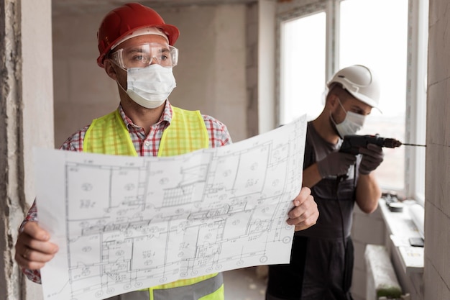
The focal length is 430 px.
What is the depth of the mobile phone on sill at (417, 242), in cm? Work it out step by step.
Opposite edges: (409, 241), (424, 241)
True size ≈ 6.9 cm
Size in pixels = 424 - 409 = 15 px
Depth = focal length · true size / size in pixels = 430 · 6.9 / 15 = 197.8 cm
